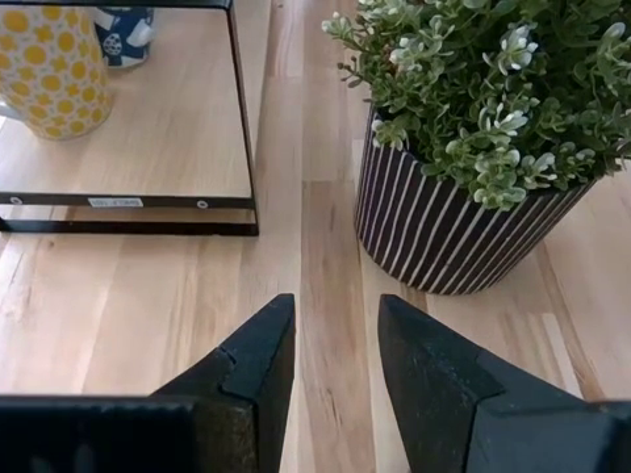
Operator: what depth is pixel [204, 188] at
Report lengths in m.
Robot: 0.292m
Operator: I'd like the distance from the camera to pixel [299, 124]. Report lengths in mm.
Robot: 397mm
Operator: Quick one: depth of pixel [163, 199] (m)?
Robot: 0.287m
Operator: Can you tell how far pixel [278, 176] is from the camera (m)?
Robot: 0.361m
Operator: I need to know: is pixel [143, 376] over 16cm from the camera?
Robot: yep
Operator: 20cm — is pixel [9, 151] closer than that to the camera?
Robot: nope
